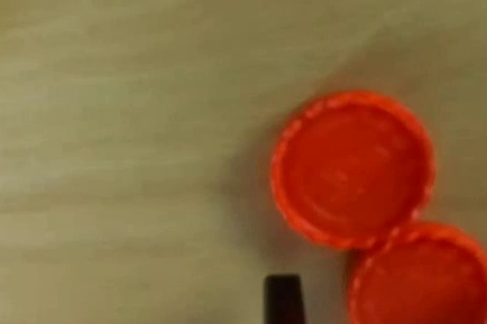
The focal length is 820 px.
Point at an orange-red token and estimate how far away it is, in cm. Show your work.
Location: (350, 173)
Edge pixels: (283, 214), (418, 122)
Size in the image = sqrt((418 - 283)^2 + (214 - 122)^2) = 163 px
Actual size: about 3.1 cm
Distance from the camera = focal length * actual size / size in the image = 820 * 3.1 / 163 = 15.6 cm
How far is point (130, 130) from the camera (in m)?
0.16
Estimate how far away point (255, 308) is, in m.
0.18
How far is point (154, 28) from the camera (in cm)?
15.4
